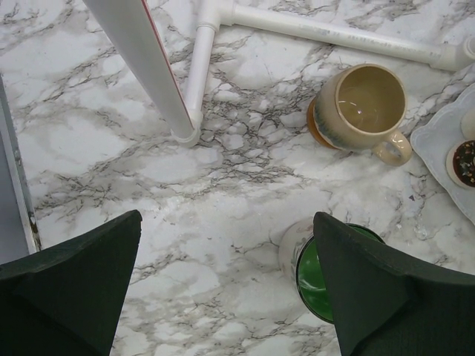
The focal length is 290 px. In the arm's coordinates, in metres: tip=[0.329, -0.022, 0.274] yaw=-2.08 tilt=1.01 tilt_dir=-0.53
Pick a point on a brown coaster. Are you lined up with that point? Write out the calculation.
Brown coaster: pixel (309, 122)
Spot straight below the gripper: (227, 220)
Offset right in the picture ≈ 0.115 m
Offset up in the picture ≈ 0.139 m
Picture right, in the arm's axes = (cos(yaw), sin(yaw)) = (cos(-2.08), sin(-2.08)) = (-0.487, -0.873)
Picture up, in the arm's axes = (-sin(yaw), cos(yaw)) = (0.873, -0.487)
Move = offset right × picture right + offset up × picture up = 0.115 × (-0.487, -0.873) + 0.139 × (0.873, -0.487) = (0.065, -0.168) m
Target = tip + move = (0.329, -0.022) + (0.065, -0.168) = (0.394, -0.190) m
Length of the move = √(0.065² + (-0.168)²) = 0.180 m
Lined up (within 0.02 m)? 0.180 ≥ 0.02, so no
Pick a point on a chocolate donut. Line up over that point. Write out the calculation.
Chocolate donut: pixel (461, 159)
Spot straight below the gripper: (227, 220)
Offset right in the picture ≈ 0.319 m
Offset up in the picture ≈ 0.084 m
Picture right, in the arm's axes = (cos(yaw), sin(yaw)) = (cos(-2.08), sin(-2.08)) = (-0.487, -0.873)
Picture up, in the arm's axes = (-sin(yaw), cos(yaw)) = (0.873, -0.487)
Move = offset right × picture right + offset up × picture up = 0.319 × (-0.487, -0.873) + 0.084 × (0.873, -0.487) = (-0.082, -0.319) m
Target = tip + move = (0.329, -0.022) + (-0.082, -0.319) = (0.247, -0.341) m
Length of the move = √((-0.082)² + (-0.319)²) = 0.329 m
Lined up before moving (within 0.02 m)? 0.329 ≥ 0.02, so no
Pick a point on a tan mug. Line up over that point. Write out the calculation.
Tan mug: pixel (357, 113)
Spot straight below the gripper: (227, 220)
Offset right in the picture ≈ 0.178 m
Offset up in the picture ≈ 0.147 m
Picture right, in the arm's axes = (cos(yaw), sin(yaw)) = (cos(-2.08), sin(-2.08)) = (-0.487, -0.873)
Picture up, in the arm's axes = (-sin(yaw), cos(yaw)) = (0.873, -0.487)
Move = offset right × picture right + offset up × picture up = 0.178 × (-0.487, -0.873) + 0.147 × (0.873, -0.487) = (0.042, -0.227) m
Target = tip + move = (0.329, -0.022) + (0.042, -0.227) = (0.371, -0.249) m
Length of the move = √(0.042² + (-0.227)²) = 0.231 m
Lined up before moving (within 0.02 m)? 0.231 ≥ 0.02, so no
